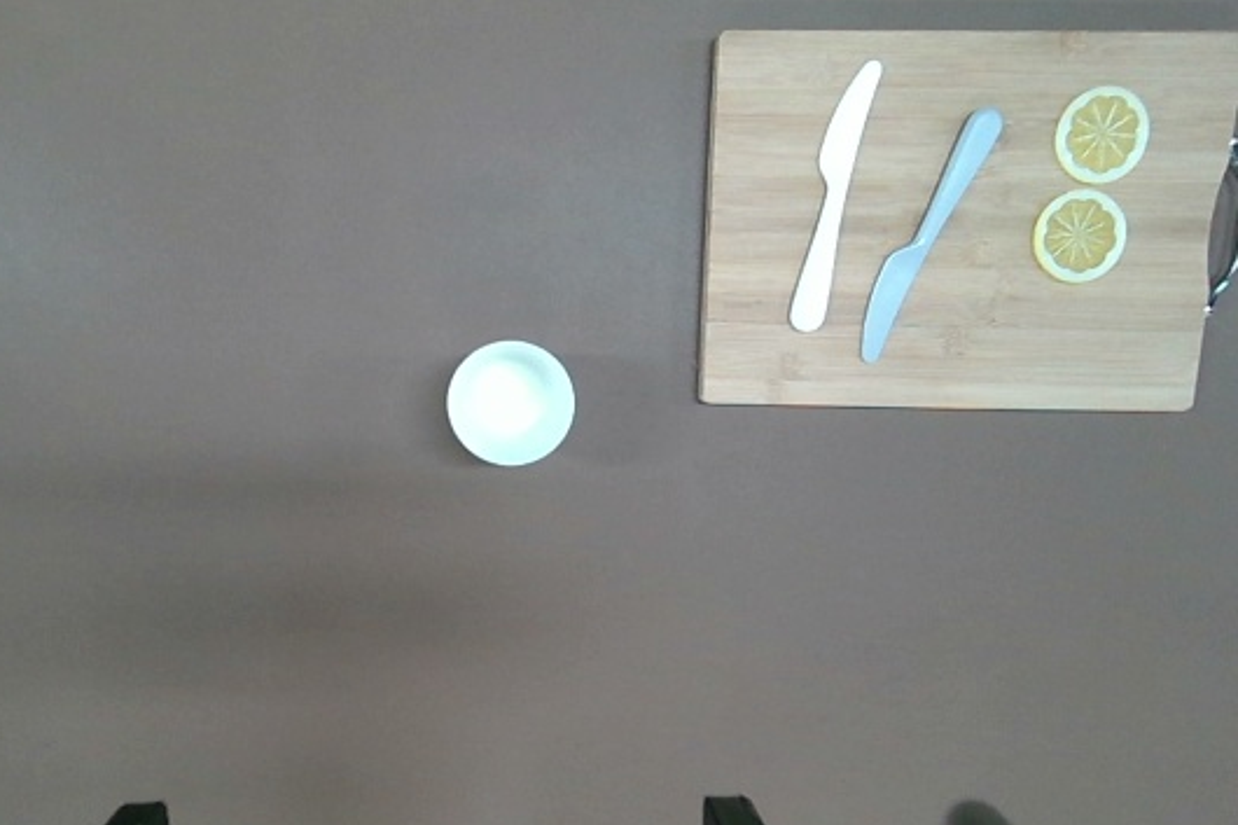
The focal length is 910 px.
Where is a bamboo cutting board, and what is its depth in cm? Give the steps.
Position in the image: (991, 333)
Opposite edges: (966, 408), (970, 34)
Size in pixels = √((970 - 966)² + (408 - 34)²) = 374 px
Physical size ≈ 24.0 cm
Distance = focal length × physical size / size in pixels = 910 × 24.0 / 374 = 58.4 cm
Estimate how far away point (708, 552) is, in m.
0.64
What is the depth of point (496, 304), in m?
0.62
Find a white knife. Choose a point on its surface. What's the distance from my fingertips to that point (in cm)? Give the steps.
Where the fingertips would meet: pixel (436, 812), depth ≈ 16.4 cm
White knife: pixel (846, 129), depth ≈ 58.1 cm
Ahead = object depth - fingertip depth = 58.1 - 16.4 = 41.7 cm
Right of the fingertips ≈ 23.8 cm
Down from the fingertips ≈ -28.8 cm
Total distance = √(ahead² + right² + down²) = √(41.7² + 23.8² + (-28.8)²) = 56.0 cm
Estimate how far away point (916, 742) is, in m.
0.66
